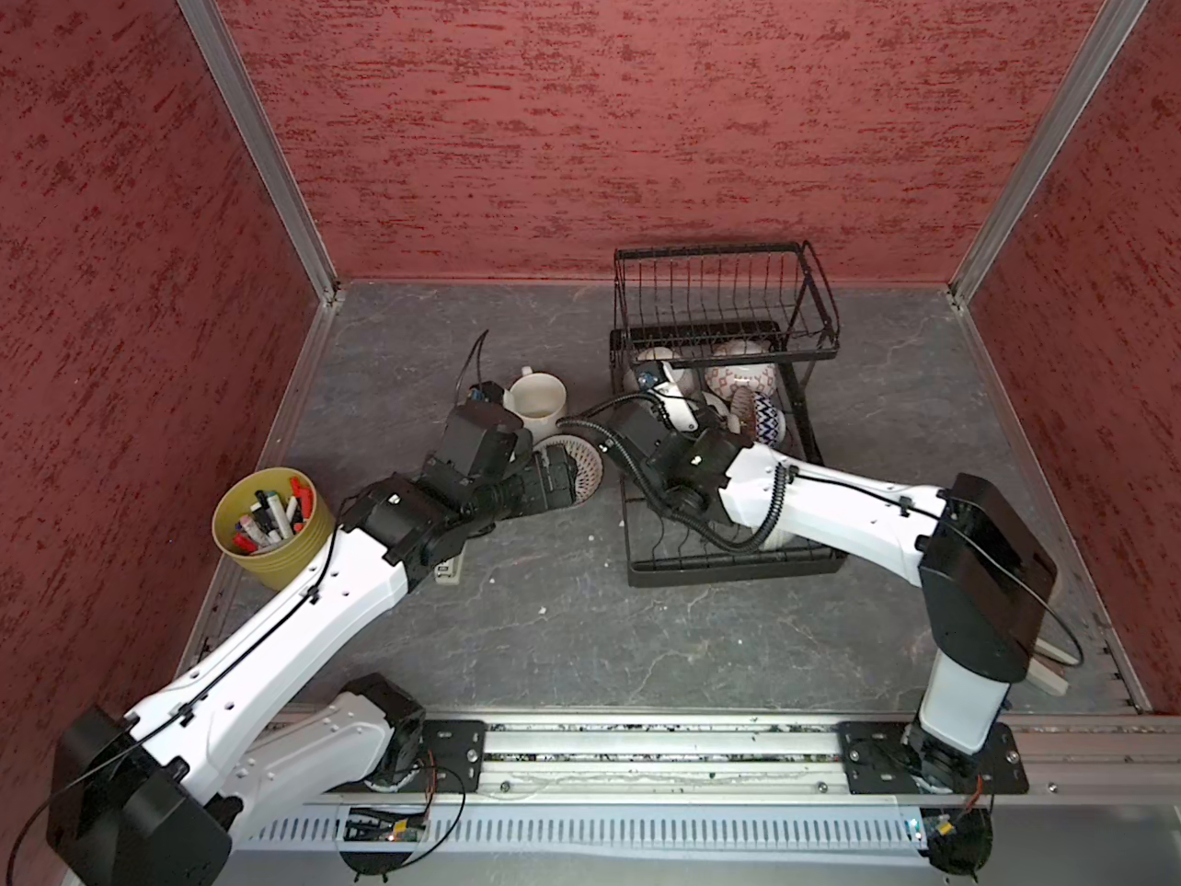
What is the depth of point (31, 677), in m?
0.640
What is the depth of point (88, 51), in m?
0.712
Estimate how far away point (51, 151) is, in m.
0.662
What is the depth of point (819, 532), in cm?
55.1
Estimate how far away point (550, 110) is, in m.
0.996
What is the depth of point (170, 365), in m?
0.837
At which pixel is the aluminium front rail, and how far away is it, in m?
(1062, 759), 0.766 m
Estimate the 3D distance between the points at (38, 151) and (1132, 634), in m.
1.381
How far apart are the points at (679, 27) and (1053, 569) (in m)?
0.757
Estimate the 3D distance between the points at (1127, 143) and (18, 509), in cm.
133.9
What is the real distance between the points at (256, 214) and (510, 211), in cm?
39.6
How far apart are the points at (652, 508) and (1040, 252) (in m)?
0.836
